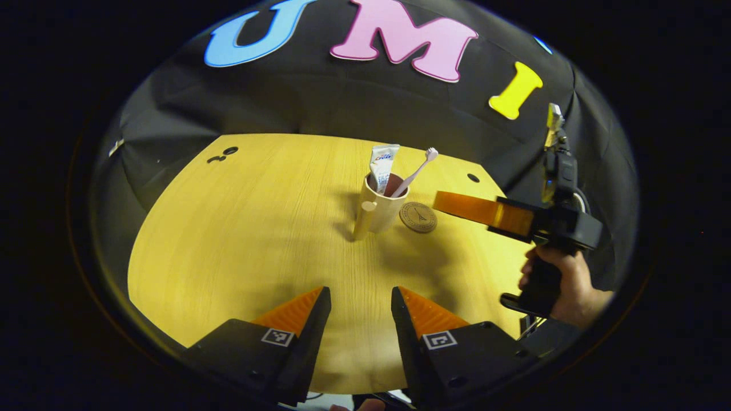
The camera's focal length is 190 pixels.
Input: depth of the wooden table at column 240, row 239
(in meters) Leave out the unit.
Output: 0.259
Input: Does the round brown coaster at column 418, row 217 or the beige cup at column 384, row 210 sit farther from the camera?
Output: round brown coaster
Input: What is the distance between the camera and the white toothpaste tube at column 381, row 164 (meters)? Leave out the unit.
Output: 0.262
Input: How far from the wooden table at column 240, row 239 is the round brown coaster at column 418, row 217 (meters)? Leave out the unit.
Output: 0.351
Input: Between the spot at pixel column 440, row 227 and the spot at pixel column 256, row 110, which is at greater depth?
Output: spot at pixel column 256, row 110
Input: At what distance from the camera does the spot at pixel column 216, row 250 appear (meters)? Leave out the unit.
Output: 0.229
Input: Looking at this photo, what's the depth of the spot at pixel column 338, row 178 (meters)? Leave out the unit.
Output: 0.426
